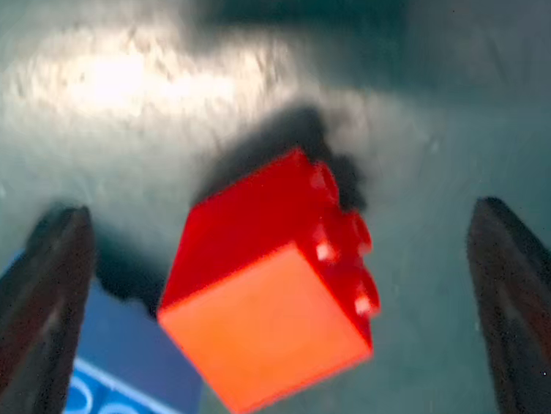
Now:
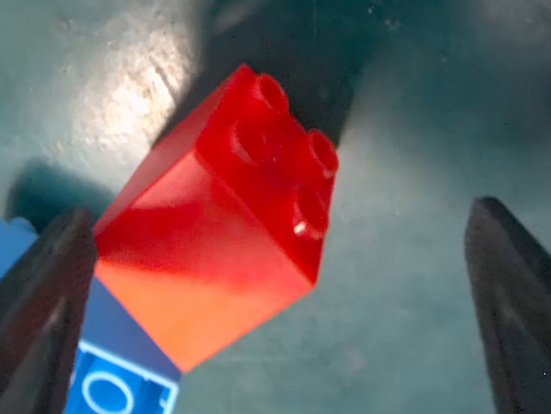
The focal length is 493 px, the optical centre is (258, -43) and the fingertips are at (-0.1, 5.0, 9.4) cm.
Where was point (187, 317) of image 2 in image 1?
[247, 369]
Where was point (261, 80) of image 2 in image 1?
[315, 174]
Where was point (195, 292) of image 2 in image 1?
[257, 348]
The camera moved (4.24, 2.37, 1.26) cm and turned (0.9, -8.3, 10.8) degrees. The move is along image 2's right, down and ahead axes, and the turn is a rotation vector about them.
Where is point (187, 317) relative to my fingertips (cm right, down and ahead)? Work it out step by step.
Match in image 1: (247, 369)
Lens distortion: small
Without the rotation = (247, 369) rotated by (-0.9, 8.3, -10.8) degrees = (400, 378)
Disparity in x = 400 - 187 = 213 px
Pixels from centre = 400 - 258 = 142 px
Depth = (focal length · move right - pixels from centre · move ahead) / disparity = (493 · 4.24 - 142 · 1.26) / 213 = (2090.32 - 178.92) / 213 = 1911.4 / 213 = 9.0 cm
Right of the camera ≈ -1.3 cm
Down from the camera ≈ 6.1 cm
From the fingertips = (right, down, depth) - fingertips = (-1.3, 6.1, 9.0) - (-0.1, 5.0, 9.4) = (-1.2, 1.1, -0.4) cm
Between the fingers? yes
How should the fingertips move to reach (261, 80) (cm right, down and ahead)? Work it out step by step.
Match in image 1: (315, 174)
Lens distortion: small
Without the rotation = (315, 174) rotated by (-0.9, 8.3, -10.8) degrees = (432, 169)
Disparity in x = 432 - 261 = 171 px
Pixels from centre = 432 - 258 = 174 px
Depth = (focal length · move right - pixels from centre · move ahead) / disparity = (493 · 4.24 - 174 · 1.26) / 171 = (2090.32 - 219.24) / 171 = 1871.08 / 171 = 10.9 cm
Right of the camera ≈ 0.1 cm
Down from the camera ≈ 2.5 cm
From the fingertips = (right, down, depth) - fingertips = (0.1, 2.5, 10.9) - (-0.1, 5.0, 9.4) = (0.2, -2.5, 1.5) cm
Between the fingers? no
